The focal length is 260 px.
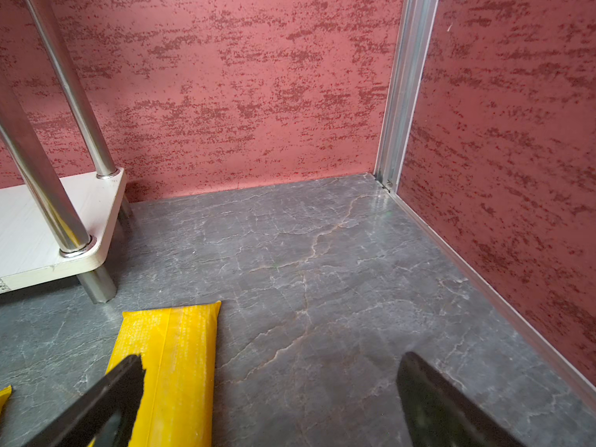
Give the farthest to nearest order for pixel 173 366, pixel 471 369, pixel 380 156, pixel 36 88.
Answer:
pixel 380 156 > pixel 36 88 > pixel 471 369 > pixel 173 366

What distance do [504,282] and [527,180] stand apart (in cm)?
11.2

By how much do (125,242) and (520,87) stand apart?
0.480 meters

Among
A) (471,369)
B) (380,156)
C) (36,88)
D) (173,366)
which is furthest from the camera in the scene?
(380,156)

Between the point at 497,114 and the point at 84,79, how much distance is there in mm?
520

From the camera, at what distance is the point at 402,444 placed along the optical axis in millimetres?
183

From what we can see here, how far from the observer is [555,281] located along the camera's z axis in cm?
28.5

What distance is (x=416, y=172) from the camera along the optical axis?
46.4cm

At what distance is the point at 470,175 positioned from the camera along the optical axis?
36.1 centimetres

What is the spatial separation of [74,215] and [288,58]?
13.21 inches

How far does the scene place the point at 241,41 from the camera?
35.8 cm

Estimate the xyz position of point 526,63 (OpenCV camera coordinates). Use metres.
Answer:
(0.218, -0.145, 0.283)

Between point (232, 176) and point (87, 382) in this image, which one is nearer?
point (87, 382)

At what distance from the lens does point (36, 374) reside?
7.85 inches

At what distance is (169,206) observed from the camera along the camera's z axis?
0.399 metres

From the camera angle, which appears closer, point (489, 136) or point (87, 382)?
point (87, 382)

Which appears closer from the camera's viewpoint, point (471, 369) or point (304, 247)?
point (471, 369)

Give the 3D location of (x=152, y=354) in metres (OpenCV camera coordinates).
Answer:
(-0.113, 0.095, 0.192)

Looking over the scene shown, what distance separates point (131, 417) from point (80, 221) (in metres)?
0.204

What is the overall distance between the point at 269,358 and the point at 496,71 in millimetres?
364

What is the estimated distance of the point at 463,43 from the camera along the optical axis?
345 mm

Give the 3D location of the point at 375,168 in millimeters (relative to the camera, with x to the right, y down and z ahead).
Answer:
(140, -97, 512)

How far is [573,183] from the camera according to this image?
26.1 centimetres
